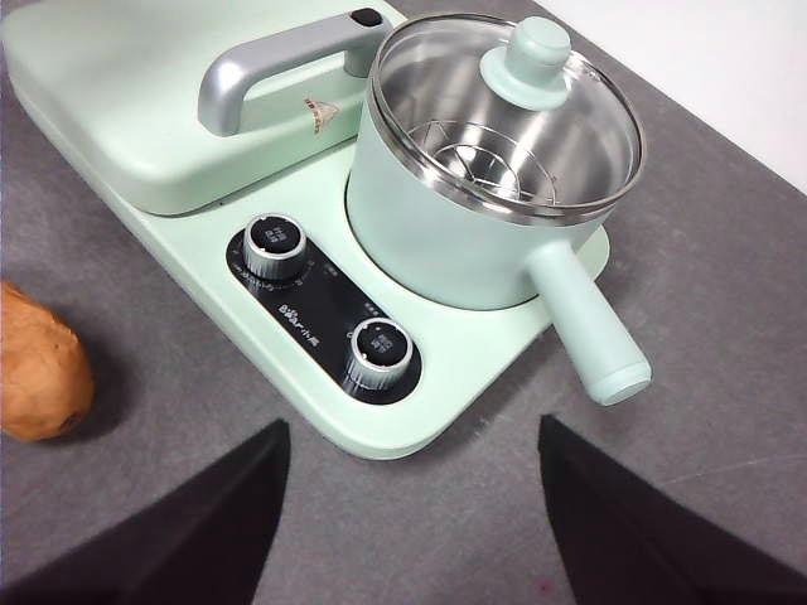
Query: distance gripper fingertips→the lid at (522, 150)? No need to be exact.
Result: Looks like 28 centimeters.
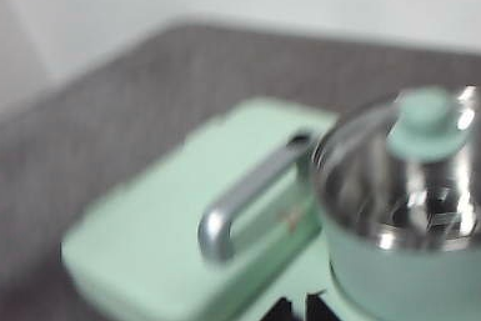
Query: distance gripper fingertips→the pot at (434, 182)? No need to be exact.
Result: Looks like 31 centimeters.
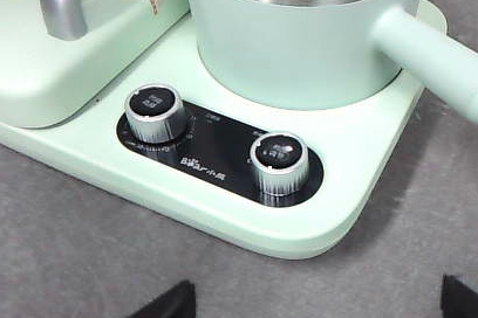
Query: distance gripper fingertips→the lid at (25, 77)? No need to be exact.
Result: Looks like 27 centimeters.
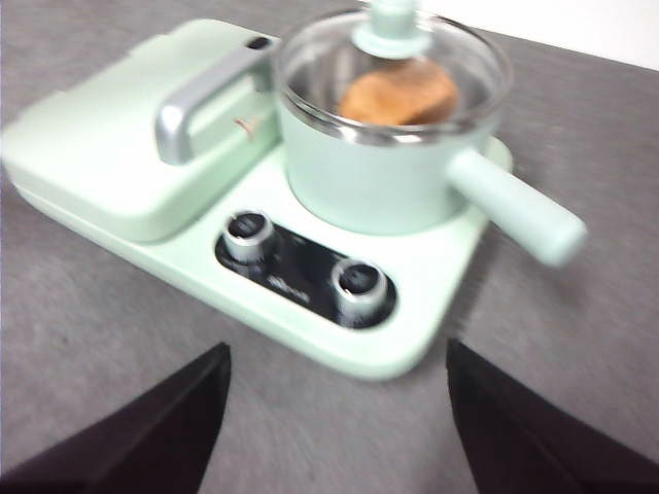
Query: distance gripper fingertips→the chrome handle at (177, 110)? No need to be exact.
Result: Looks like 25 centimeters.
